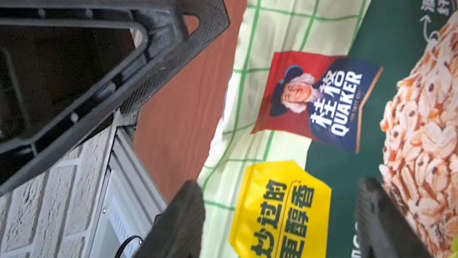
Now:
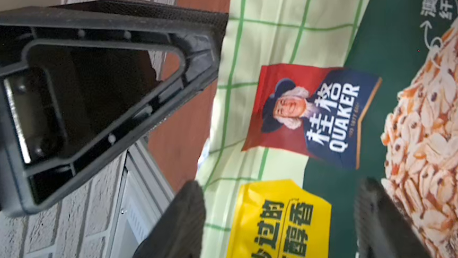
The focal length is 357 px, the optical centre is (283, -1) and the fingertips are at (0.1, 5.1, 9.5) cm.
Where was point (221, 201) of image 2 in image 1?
[227, 182]
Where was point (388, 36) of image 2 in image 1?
[389, 28]
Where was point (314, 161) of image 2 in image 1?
[317, 144]
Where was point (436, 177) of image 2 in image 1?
[430, 165]
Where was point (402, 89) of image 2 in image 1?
[401, 78]
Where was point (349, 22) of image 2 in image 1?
[355, 13]
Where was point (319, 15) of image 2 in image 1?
[328, 5]
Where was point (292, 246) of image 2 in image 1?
[293, 227]
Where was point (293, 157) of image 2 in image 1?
[297, 139]
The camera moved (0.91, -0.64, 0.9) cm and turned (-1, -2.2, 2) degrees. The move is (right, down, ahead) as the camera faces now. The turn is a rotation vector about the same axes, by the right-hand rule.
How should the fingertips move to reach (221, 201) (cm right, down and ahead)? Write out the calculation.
Same point in image 1: (227, 182)
Lens distortion: small
With the camera's turn undone = (227, 182) rotated by (1, 2.2, -2) degrees = (248, 175)
Shift in x = 248 - 221 = 27 px
Pixels from centre = 248 - 283 = -35 px
Depth = (focal length × move right - pixels from centre × move ahead) / shift = (357 × 0.91 - (-35) × 0.9) / 27 = (324.87 - (-31.5)) / 27 = 356.37 / 27 = 13.2 cm
Right of the camera ≈ -2.3 cm
Down from the camera ≈ 7.0 cm
Offset = (right, down, depth) - fingertips = (-2.3, 7.0, 13.2) - (0.1, 5.1, 9.5) = (-2.4, 1.9, 3.7) cm
Between the fingers? no
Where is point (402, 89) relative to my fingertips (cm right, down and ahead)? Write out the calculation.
Same point in image 1: (401, 78)
Lens distortion: small
With the camera's turn undone = (401, 78) rotated by (1, 2.2, -2) degrees = (419, 68)
Shift in y = 68 - 89 = -21 px
Pixels from centre = 68 - (-1) = 69 px
Depth = (focal length × move down - pixels from centre × move ahead) / shift = (357 × (-0.64) - 69 × 0.9) / (-21) = (-228.48 - 62.1) / (-21) = -290.58 / (-21) = 13.8 cm
Right of the camera ≈ 4.6 cm
Down from the camera ≈ 3.3 cm
Offset = (right, down, depth) - fingertips = (4.6, 3.3, 13.8) - (0.1, 5.1, 9.5) = (4.5, -1.8, 4.3) cm
Between the fingers? no
